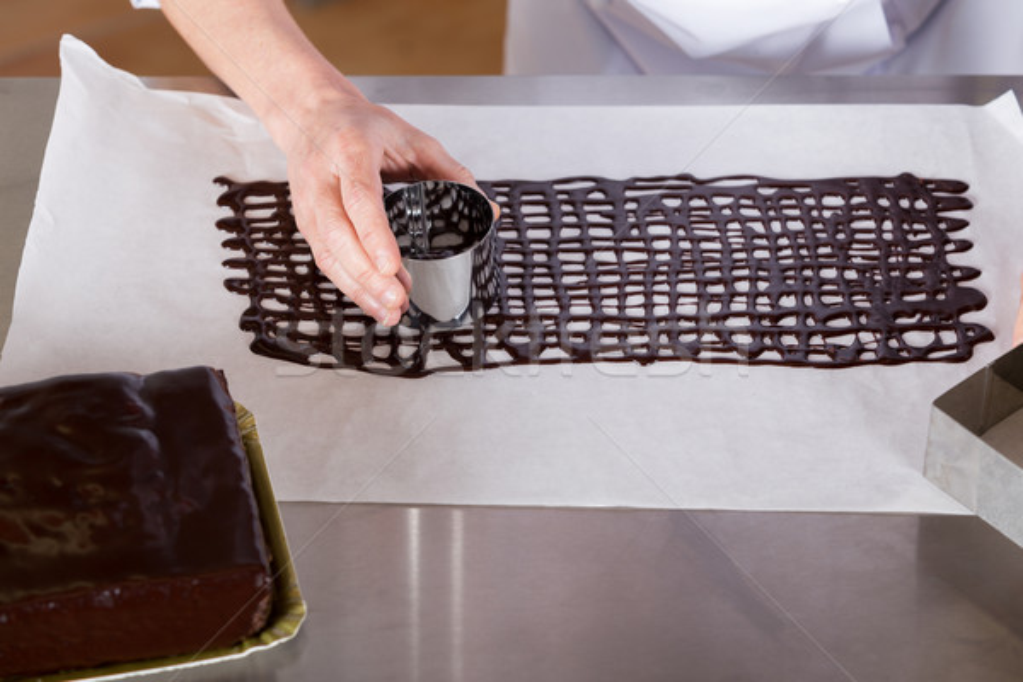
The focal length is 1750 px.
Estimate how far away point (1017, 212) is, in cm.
116.0
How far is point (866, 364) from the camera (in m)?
1.07
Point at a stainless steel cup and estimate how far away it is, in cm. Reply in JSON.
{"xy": [445, 251], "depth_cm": 109.3}
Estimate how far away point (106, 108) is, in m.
1.24
